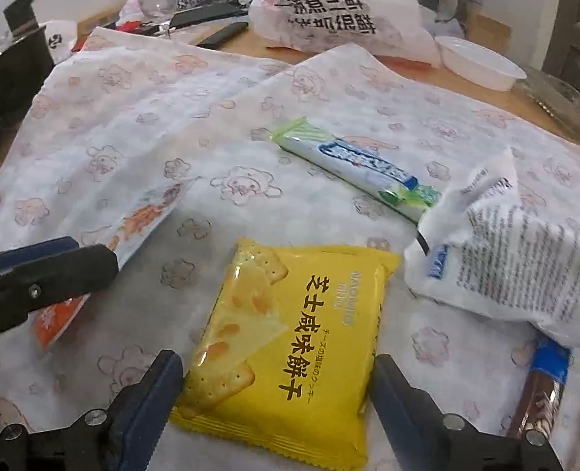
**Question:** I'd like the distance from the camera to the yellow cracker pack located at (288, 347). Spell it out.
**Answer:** eleven centimetres

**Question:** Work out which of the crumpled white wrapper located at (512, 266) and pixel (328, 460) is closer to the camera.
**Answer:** pixel (328, 460)

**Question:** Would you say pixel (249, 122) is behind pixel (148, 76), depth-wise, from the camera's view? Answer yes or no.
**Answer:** no

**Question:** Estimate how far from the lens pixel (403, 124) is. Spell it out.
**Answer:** twenty-four centimetres

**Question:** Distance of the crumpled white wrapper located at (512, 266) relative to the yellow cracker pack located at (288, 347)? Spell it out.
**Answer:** eleven centimetres

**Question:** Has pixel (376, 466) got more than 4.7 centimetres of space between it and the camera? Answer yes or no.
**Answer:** yes

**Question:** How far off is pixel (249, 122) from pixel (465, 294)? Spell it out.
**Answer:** nineteen centimetres

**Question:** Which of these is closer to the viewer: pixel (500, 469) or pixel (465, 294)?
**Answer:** pixel (500, 469)

